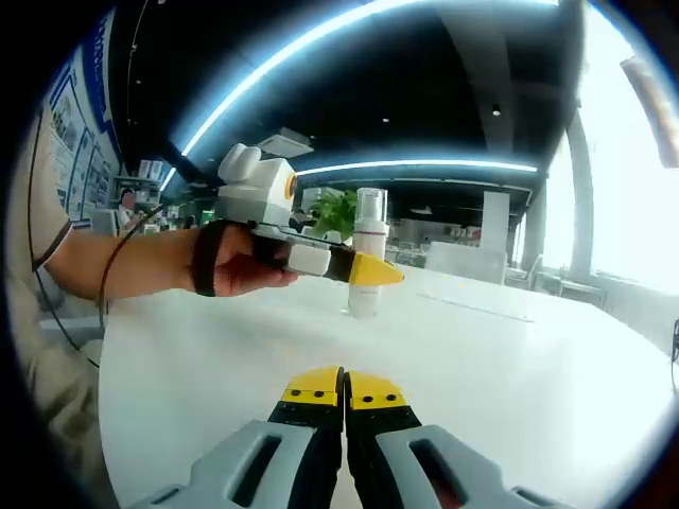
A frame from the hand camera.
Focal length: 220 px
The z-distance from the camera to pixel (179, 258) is 16.9 cm.
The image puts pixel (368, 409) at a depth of 7.0 cm.
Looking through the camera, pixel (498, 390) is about 14.7 cm away.
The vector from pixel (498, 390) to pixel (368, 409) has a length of 16.2 cm.
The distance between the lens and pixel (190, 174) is 430.5 cm.
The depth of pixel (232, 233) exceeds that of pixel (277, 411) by 10.9 cm.
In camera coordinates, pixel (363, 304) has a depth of 21.0 cm.
